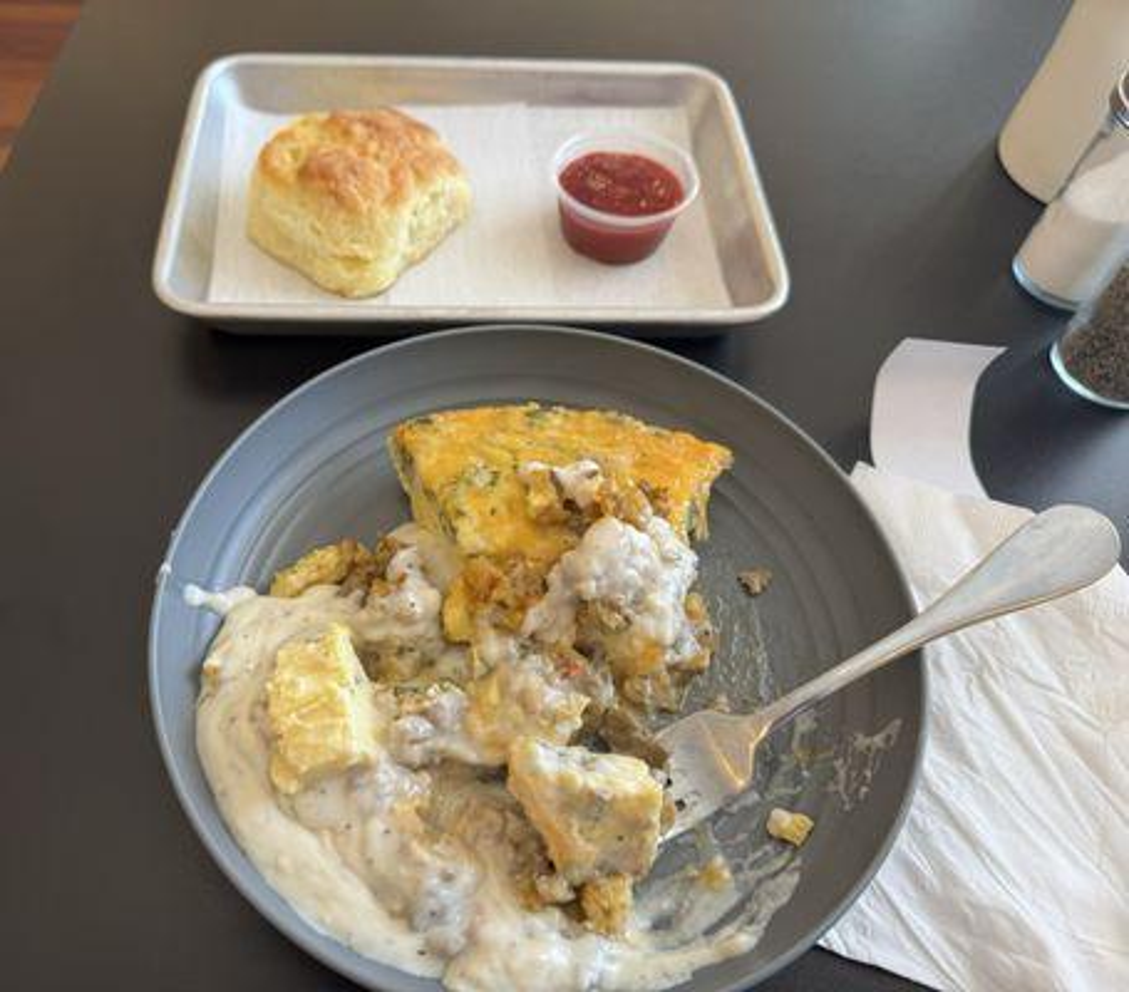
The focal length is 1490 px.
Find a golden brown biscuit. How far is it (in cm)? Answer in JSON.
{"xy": [356, 197], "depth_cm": 53.9}
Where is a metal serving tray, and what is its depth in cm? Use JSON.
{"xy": [467, 90], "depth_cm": 62.6}
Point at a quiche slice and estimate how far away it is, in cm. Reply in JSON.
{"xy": [547, 477], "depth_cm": 46.4}
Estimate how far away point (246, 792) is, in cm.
41.9
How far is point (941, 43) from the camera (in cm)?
70.0
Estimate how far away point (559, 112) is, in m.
0.634
